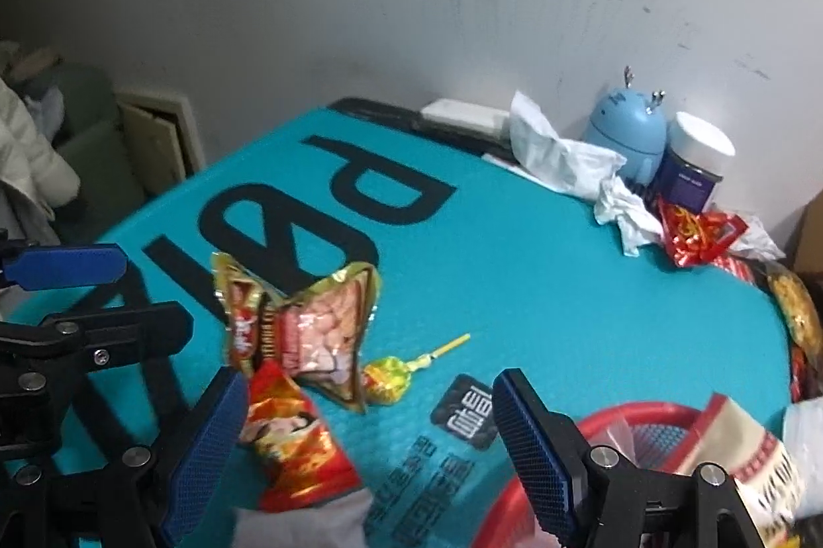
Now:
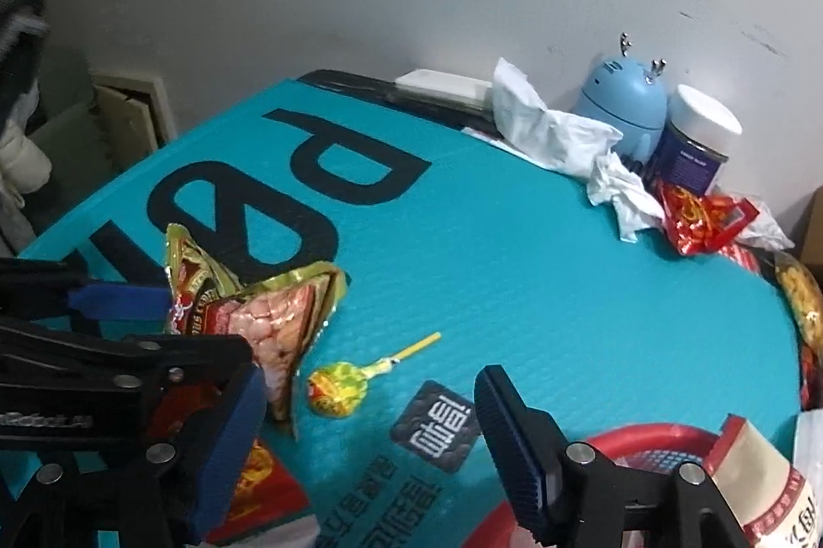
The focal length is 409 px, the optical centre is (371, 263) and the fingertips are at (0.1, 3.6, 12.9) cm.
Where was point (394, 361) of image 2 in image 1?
[432, 356]
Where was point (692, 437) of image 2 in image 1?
[683, 413]
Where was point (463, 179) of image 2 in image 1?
[485, 201]
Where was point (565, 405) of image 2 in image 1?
[576, 395]
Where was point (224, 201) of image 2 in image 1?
[272, 220]
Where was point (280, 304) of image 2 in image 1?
[336, 299]
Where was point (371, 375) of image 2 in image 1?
[414, 368]
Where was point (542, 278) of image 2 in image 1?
[555, 288]
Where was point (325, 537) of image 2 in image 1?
[377, 507]
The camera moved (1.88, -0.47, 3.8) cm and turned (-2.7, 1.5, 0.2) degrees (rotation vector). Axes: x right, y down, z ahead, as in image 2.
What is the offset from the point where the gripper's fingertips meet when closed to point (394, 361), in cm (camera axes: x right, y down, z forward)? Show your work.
Same point in image 1: (432, 356)
Lens distortion: small
With the camera's turn undone = (432, 356) rotated by (2.7, -1.5, -0.2) degrees = (421, 335)
Disparity in x = 421 − 394 = 27 px
Pixels from centre = 421 − 371 = 50 px
Depth = (focal length × move right − pixels from centre × move ahead) / disparity = (409 × 1.88 − 50 × 3.8) / 27 = (768.92 − 190) / 27 = 578.92 / 27 = 21.4 cm
Right of the camera = (x − centre x) × depth / focal length = (394 − 371) × 21.4 / 409 = 1.2 cm
Down from the camera = (y − centre y) × depth / focal length = (361 − 263) × 21.4 / 409 = 5.1 cm
Offset = (right, down, depth) − fingertips = (1.2, 5.1, 21.4) − (0.1, 3.6, 12.9) = (1.1, 1.5, 8.5) cm
If I closed now, would that point be between the fingertips? no
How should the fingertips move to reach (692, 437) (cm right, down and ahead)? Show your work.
Same point in image 1: (683, 413)
Lens distortion: too large to triangulate
Estimated depth ≈ 11.7 cm
Right of the camera ≈ 13.2 cm
Down from the camera ≈ 7.1 cm
Offset = (right, down, depth) − fingertips = (13.2, 7.1, 11.7) − (0.1, 3.6, 12.9) = (13.1, 3.5, -1.2) cm
If I closed now, would that point be between the fingertips? no
